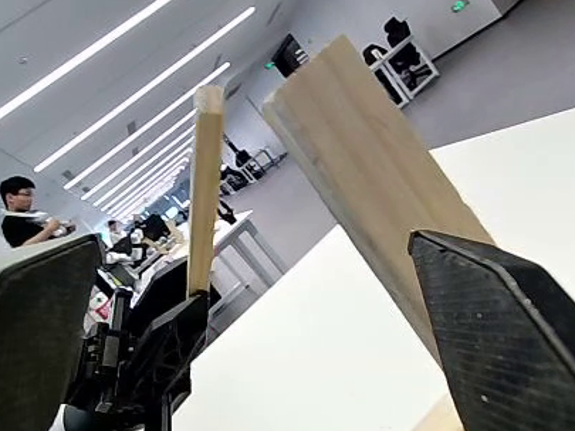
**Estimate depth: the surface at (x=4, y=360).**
6.2 cm

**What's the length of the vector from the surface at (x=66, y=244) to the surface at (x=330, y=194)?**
10.2 cm

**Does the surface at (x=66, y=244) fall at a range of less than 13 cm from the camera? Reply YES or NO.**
YES

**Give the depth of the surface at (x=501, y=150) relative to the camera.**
59.2 cm

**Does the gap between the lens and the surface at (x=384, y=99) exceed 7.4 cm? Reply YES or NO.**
YES

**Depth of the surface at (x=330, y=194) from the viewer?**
16.4 cm

